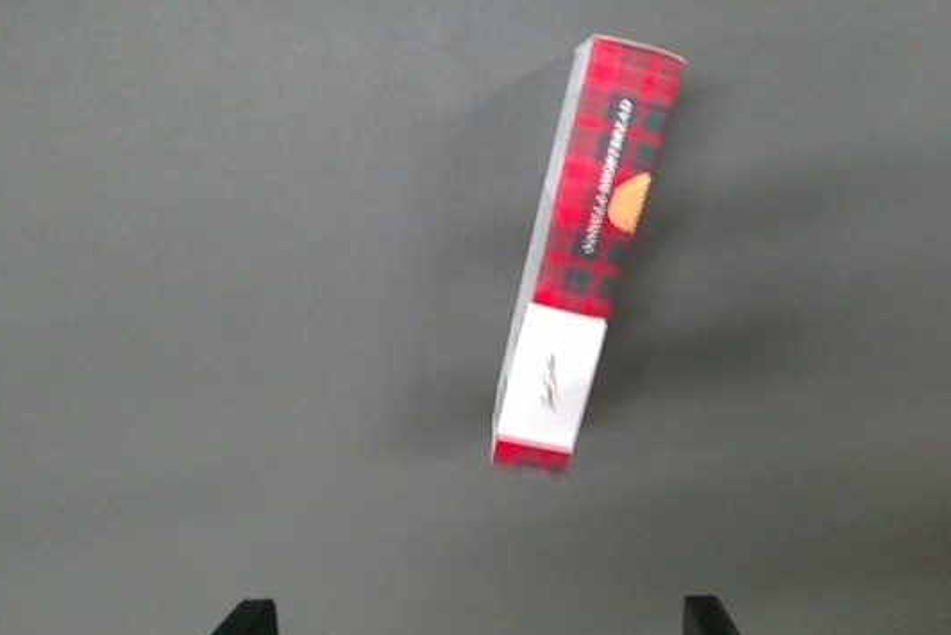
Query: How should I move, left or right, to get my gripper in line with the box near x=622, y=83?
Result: Right, judging by the image.
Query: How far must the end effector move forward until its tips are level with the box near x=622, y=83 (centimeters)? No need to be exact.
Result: 16 cm ahead.
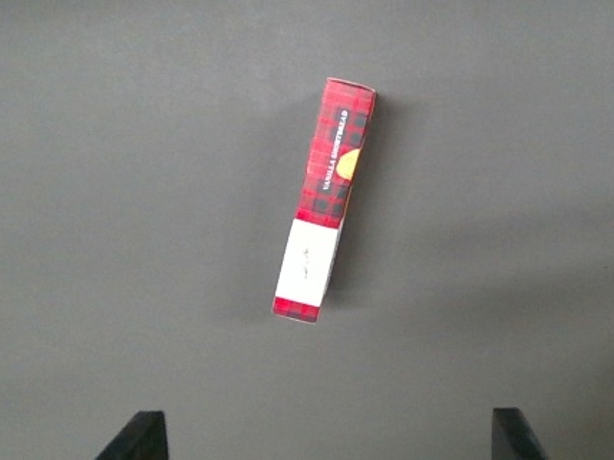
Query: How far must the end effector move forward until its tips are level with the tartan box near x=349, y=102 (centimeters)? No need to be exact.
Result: 32 cm ahead.
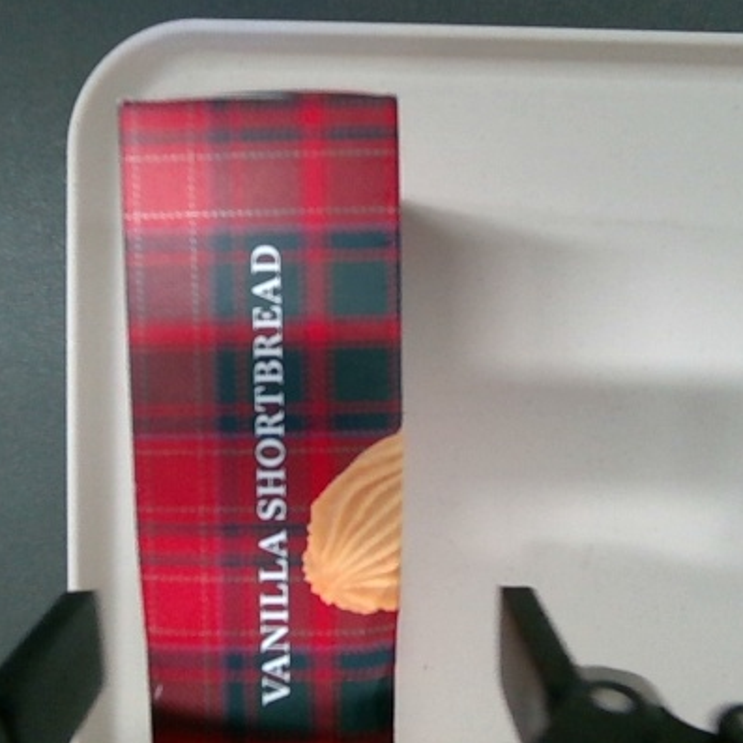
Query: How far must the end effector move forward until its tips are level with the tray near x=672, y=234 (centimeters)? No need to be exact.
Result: 6 cm ahead.
